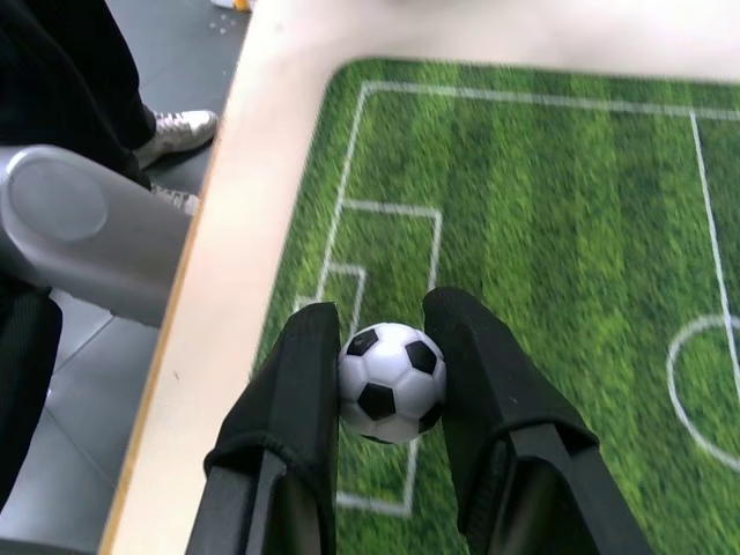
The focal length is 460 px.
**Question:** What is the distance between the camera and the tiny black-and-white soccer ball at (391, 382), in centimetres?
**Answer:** It's roughly 7.7 cm from the lens.

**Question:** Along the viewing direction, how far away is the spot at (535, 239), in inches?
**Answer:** About 5.7 in.

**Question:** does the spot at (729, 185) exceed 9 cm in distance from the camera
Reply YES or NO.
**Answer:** YES

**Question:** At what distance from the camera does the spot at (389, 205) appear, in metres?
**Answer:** It's roughly 0.154 m from the lens.

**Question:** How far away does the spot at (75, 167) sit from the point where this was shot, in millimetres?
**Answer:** Depth: 316 mm.

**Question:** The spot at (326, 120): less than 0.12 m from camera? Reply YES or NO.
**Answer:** NO

